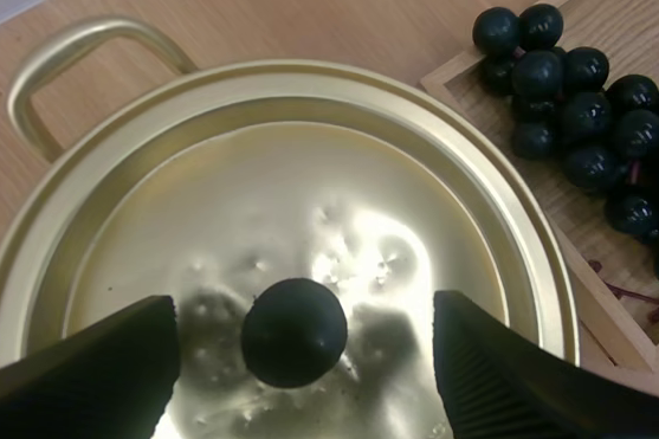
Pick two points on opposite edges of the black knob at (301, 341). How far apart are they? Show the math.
Real size ≈ 2.4 cm
Edge pixels: (257, 297), (329, 369)
Apparent size = √((329 − 257)² + (369 − 297)²) = 102 px
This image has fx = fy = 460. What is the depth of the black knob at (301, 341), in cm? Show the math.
Depth = focal length × real size / apparent size = 460 × 2.4 / 102 = 10.8 cm
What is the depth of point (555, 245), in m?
0.146
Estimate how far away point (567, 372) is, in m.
0.073
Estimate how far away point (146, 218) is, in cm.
14.0
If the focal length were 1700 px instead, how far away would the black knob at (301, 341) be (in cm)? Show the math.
Depth = focal length × real size / apparent size = 1700 × 2.4 / 102 = 40.0 cm
